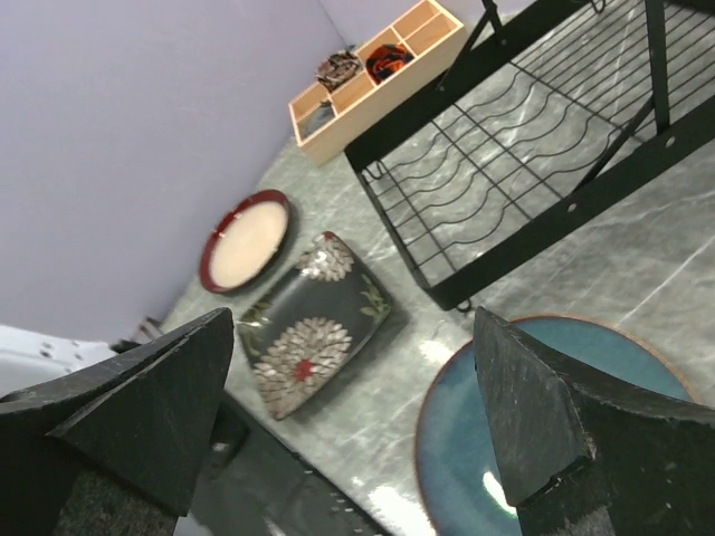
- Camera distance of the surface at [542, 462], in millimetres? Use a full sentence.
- From the lens, the surface at [542, 462] is about 88 millimetres away.
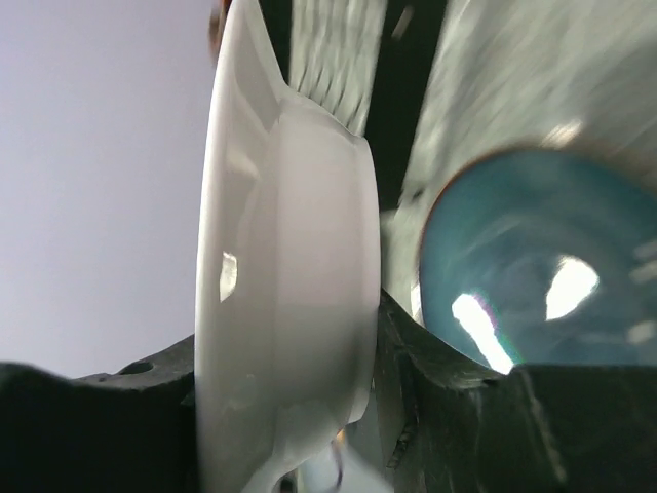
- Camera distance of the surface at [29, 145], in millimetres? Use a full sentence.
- From the lens, the surface at [29, 145] is about 705 millimetres away.
